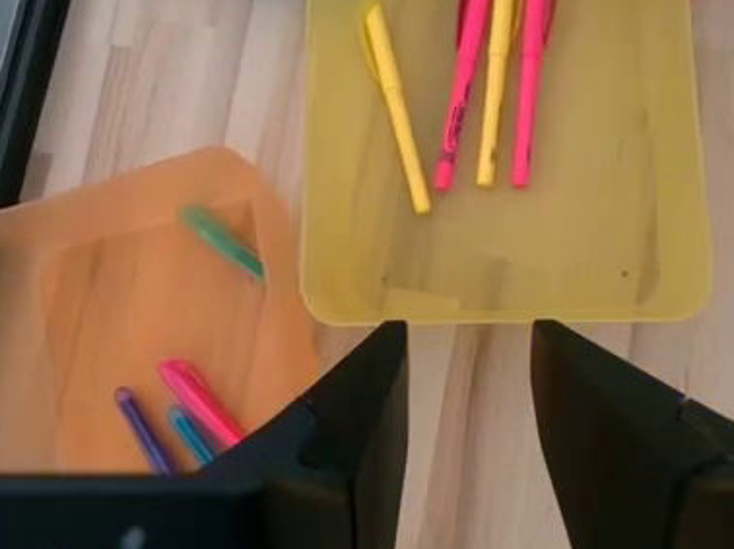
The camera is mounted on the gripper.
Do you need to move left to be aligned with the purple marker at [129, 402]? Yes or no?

yes

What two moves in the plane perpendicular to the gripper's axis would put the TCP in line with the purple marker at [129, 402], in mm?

left: 180mm; down: 157mm

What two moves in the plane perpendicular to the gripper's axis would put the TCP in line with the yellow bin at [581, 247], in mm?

right: 80mm; down: 64mm

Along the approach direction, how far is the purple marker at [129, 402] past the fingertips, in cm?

21.7cm

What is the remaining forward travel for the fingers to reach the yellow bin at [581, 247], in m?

0.230m

